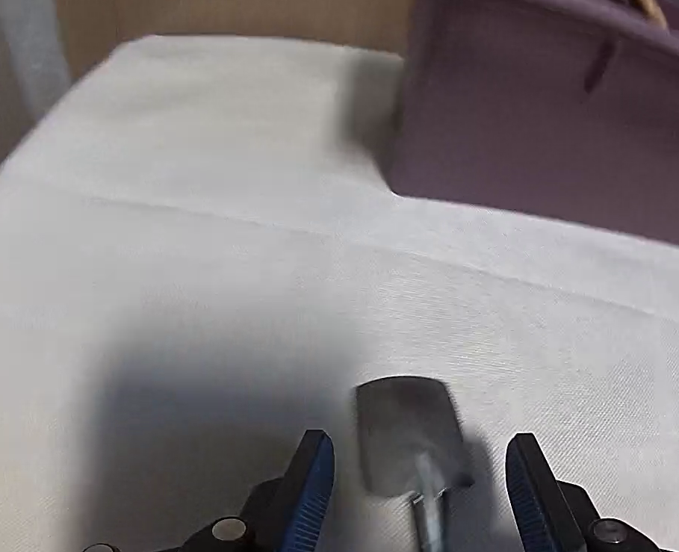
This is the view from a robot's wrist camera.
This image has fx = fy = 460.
### how far away is the surface at column 472, row 459 from the camera in this shot
Reply in plain English.
The depth is 5 inches.

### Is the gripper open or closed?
Open

### depth from camera for the metal shovel-shaped spoon located at column 416, row 450
Reply in plain English.
The metal shovel-shaped spoon located at column 416, row 450 sits about 5 inches away.

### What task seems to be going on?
The gripper seems to be about to pick up a small metal shovel-shaped utensil.

### Camera distance of the cloth-covered worktop located at column 192, row 264? Reply in plain English.
Roughly 6 inches.

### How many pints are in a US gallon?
Eight pints

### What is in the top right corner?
A purple box-like container

### between the surface at column 103, row 314 and the surface at column 356, row 224 which is further from camera
Reply in plain English.
The surface at column 356, row 224, it's more distant.

